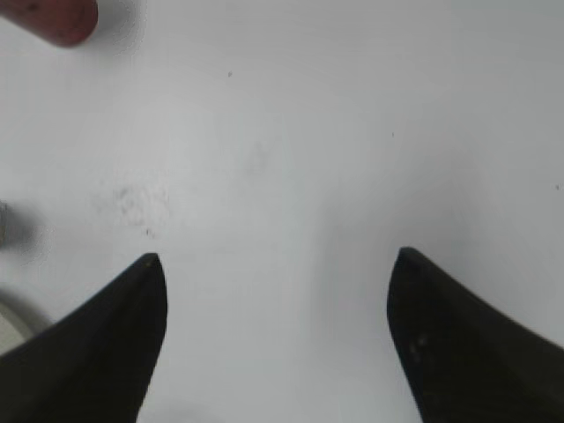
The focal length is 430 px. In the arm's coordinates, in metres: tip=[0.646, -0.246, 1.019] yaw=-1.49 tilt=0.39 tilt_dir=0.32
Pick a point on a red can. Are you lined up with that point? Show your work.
Red can: at (65, 22)
Spot straight below the gripper: (301, 210)
Gap right in the picture ~ -0.182 m
Gap up in the picture ~ 0.150 m
Picture right, in the arm's axes = (cos(yaw), sin(yaw)) = (cos(-1.49), sin(-1.49)) = (0.081, -0.997)
Picture up, in the arm's axes = (-sin(yaw), cos(yaw)) = (0.997, 0.081)
Move = gap right * picture right + gap up * picture up = -0.182 * (0.081, -0.997) + 0.150 * (0.997, 0.081) = (0.135, 0.194) m
Target = tip + move = (0.646, -0.246) + (0.135, 0.194) = (0.781, -0.052) m
Length of the move = sqrt(0.135**2 + 0.194**2) = 0.236 m
Lined up (within 0.02 m)? 0.236 >= 0.02, so no
